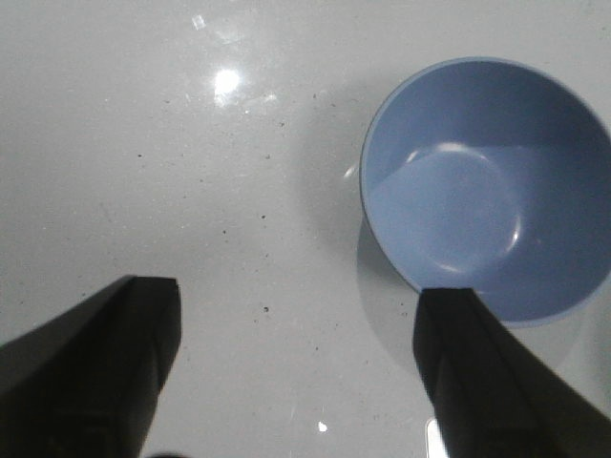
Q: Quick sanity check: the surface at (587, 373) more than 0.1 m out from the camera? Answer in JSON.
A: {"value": true}
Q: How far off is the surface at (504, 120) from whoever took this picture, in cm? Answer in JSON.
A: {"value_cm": 27}
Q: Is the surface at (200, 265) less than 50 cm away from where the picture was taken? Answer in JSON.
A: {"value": true}
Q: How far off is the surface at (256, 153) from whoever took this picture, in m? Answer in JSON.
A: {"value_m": 0.28}
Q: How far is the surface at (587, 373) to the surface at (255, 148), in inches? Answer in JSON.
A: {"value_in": 9}
